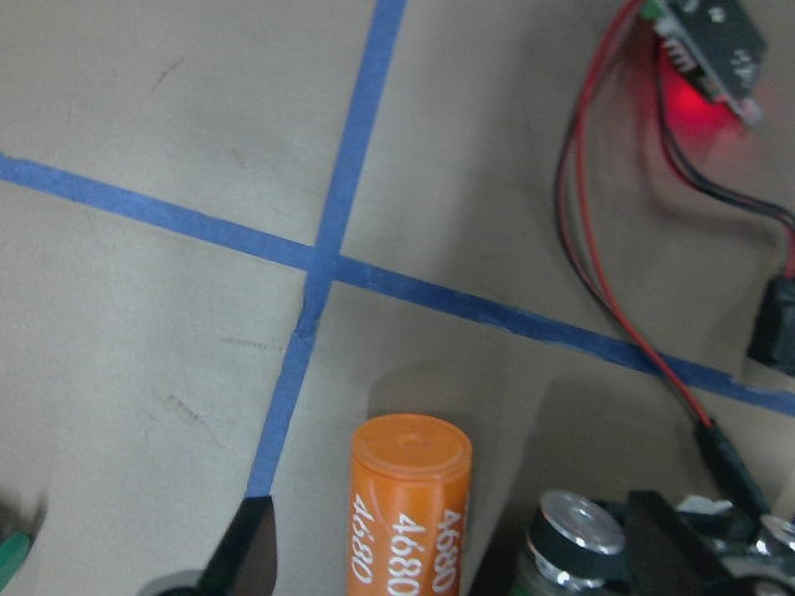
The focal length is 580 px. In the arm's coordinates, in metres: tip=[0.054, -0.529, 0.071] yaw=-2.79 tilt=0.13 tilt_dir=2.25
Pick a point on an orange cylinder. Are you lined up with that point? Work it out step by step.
Orange cylinder: pixel (410, 458)
Going straight down, the gripper lands at: (423, 393)
Error right in the image ≈ -0.007 m
Error up in the image ≈ -0.010 m
Image right, in the arm's axes = (cos(yaw), sin(yaw)) = (cos(-2.79), sin(-2.79)) = (-0.939, -0.344)
Image up, in the arm's axes = (-sin(yaw), cos(yaw)) = (0.344, -0.939)
Move = error right · image right + error up · image up = -0.007 · (-0.939, -0.344) + (-0.010) · (0.344, -0.939) = (0.003, 0.012) m
Target = tip + move = (0.054, -0.529) + (0.003, 0.012) = (0.057, -0.517) m
Distance to move = √(0.003² + 0.012²) = 0.012 m
Lined up (within 0.02 m)? 0.012 < 0.02, so yes
